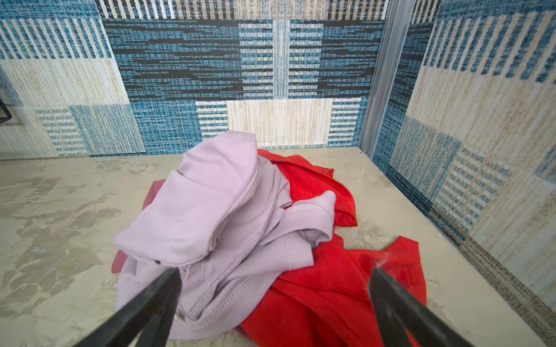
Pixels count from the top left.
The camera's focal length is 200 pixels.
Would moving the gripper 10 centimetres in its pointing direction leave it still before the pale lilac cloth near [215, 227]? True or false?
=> False.
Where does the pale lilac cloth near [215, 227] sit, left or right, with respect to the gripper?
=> left
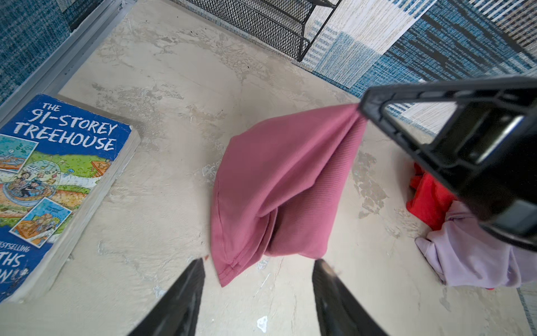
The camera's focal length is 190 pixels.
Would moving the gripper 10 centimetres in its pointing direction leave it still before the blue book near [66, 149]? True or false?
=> True.
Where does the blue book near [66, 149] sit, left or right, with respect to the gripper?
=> left
